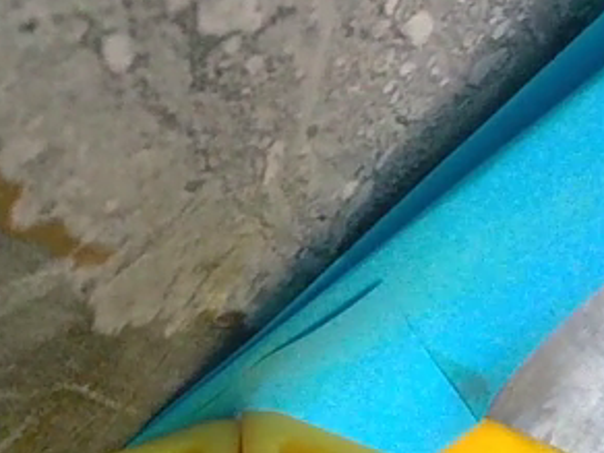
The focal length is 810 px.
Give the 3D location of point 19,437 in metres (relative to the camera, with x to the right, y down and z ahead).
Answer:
(-0.024, 0.018, 0.067)

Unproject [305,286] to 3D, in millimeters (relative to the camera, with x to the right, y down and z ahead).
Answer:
(0, 6, 87)

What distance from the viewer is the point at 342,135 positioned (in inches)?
2.88

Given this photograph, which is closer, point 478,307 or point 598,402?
point 478,307

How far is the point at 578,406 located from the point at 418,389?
6.53 inches

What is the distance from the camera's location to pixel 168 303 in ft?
0.232

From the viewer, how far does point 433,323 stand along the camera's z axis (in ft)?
0.368

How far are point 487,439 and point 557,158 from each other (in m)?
0.085

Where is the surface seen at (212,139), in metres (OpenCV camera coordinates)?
(-0.007, -0.007, 0.060)

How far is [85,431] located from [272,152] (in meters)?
0.031

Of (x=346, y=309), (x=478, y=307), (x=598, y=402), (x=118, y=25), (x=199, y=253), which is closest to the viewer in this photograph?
(x=118, y=25)

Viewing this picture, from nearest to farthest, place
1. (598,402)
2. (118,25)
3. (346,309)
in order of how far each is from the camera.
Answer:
(118,25) → (346,309) → (598,402)

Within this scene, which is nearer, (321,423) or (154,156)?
(154,156)

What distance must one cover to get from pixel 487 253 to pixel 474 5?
0.135ft

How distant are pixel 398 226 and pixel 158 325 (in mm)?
30

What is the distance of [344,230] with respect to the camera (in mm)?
85

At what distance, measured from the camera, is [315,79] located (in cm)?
6.5

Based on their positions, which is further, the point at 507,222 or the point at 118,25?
the point at 507,222

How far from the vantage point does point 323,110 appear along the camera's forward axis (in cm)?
6.8

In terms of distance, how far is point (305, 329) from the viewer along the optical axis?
0.089 meters

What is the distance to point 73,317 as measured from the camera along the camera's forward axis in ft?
0.204

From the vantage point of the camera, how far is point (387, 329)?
10.3 cm
